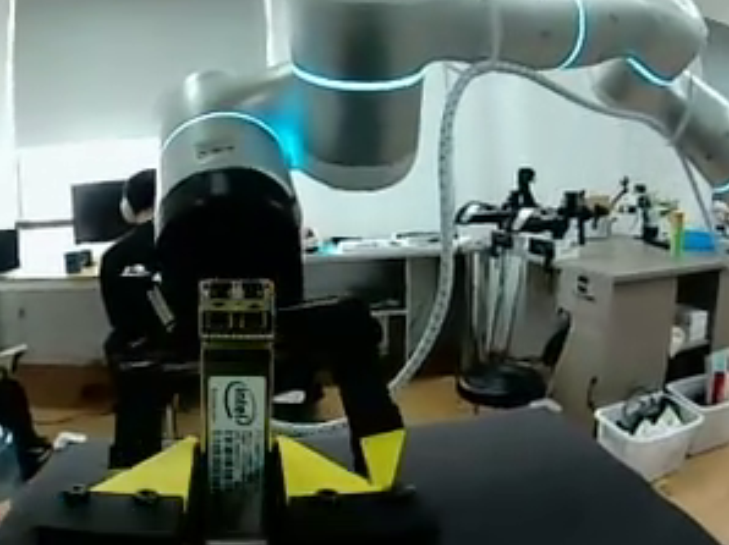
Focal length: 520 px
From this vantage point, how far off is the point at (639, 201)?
276.4 cm
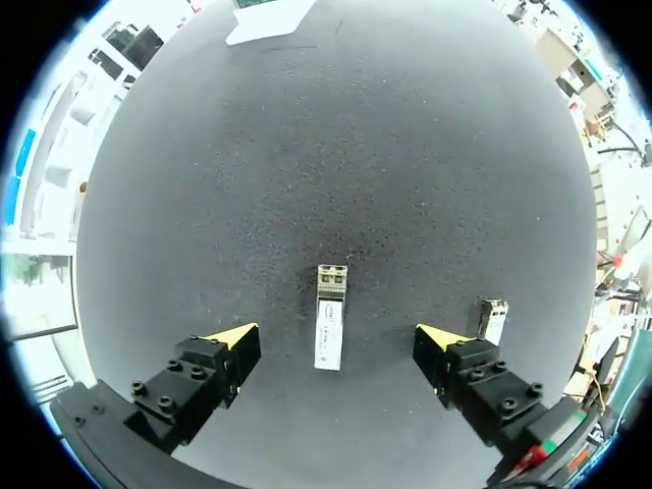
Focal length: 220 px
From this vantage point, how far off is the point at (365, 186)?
11.3 cm
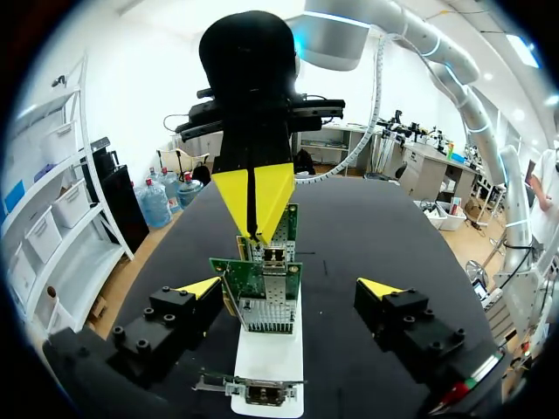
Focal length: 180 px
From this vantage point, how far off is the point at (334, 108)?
12.5 cm
